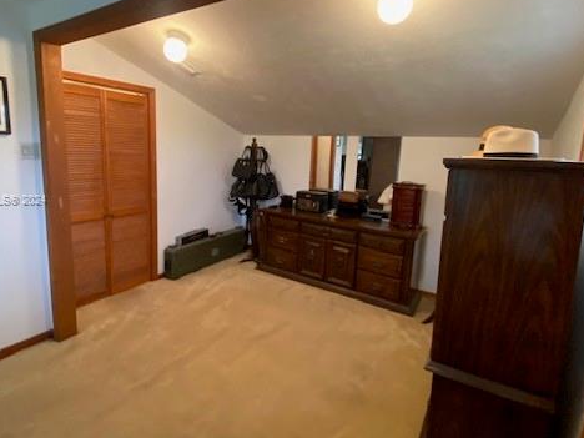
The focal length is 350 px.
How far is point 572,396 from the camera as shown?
5.09ft

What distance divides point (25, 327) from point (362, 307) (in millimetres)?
2610

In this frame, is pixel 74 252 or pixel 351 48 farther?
pixel 74 252

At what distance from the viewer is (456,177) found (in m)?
1.40

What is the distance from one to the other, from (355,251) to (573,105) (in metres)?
1.89

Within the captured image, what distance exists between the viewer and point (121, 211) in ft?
10.4

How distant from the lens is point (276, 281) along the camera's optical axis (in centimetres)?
370

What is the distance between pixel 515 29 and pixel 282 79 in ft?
5.07

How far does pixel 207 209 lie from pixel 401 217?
2188mm

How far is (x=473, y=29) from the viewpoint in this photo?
1844 mm

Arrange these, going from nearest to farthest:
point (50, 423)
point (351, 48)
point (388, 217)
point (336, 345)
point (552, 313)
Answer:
point (552, 313), point (50, 423), point (351, 48), point (336, 345), point (388, 217)

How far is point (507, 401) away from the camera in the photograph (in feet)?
4.74

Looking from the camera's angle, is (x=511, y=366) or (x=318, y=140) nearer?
(x=511, y=366)

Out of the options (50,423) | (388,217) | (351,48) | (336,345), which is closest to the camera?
(50,423)

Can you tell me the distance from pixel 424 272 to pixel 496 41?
7.18ft

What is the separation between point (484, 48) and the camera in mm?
1966

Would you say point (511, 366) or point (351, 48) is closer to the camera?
point (511, 366)

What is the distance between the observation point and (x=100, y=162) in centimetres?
291

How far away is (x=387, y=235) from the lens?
3098 mm

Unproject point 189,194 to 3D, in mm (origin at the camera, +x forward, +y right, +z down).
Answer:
(3829, -1159, -286)

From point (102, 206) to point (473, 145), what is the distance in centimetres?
329

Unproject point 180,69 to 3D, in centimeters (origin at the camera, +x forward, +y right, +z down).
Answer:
(294, -99, -132)

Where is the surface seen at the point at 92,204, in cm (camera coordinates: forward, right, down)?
(292, -173, -13)
